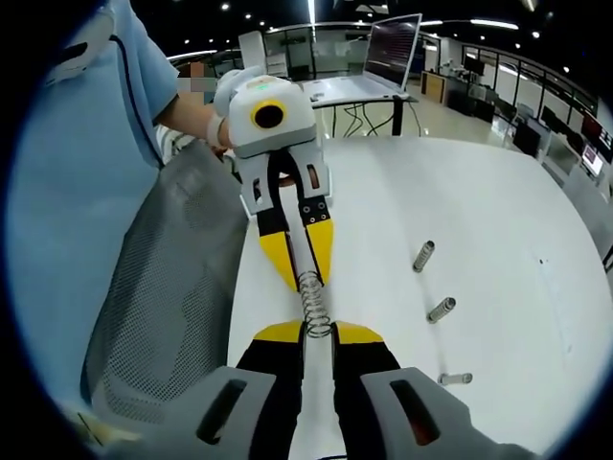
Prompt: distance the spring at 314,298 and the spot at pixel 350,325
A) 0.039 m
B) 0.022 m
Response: A

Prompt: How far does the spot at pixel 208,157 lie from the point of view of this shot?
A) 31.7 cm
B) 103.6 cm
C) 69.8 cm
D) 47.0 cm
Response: A

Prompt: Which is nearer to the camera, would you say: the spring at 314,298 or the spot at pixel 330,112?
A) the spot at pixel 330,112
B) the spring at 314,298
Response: B

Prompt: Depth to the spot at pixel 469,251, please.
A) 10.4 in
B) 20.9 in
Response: A

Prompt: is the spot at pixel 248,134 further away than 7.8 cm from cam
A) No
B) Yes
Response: B

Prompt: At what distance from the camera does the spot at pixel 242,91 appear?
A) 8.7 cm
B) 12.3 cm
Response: B

